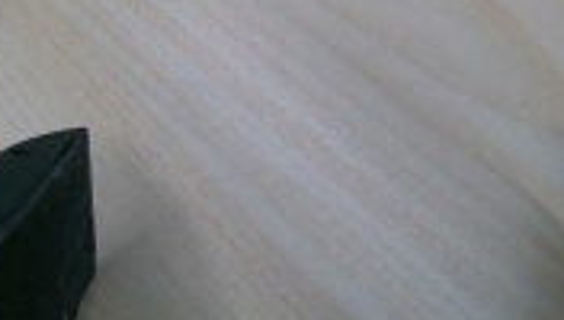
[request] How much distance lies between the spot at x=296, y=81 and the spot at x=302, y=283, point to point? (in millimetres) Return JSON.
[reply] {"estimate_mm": 36}
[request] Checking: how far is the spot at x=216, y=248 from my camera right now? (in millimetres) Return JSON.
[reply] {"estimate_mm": 108}
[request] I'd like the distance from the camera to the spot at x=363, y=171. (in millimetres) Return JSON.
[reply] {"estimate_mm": 114}
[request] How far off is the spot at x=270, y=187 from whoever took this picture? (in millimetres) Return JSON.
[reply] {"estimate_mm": 112}
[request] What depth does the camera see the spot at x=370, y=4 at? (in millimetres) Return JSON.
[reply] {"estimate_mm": 129}
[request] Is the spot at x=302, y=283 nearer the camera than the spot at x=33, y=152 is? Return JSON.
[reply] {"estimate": false}
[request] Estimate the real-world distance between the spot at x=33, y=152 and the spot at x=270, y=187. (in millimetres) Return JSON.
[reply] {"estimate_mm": 41}
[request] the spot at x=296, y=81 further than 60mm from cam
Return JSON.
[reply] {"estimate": true}
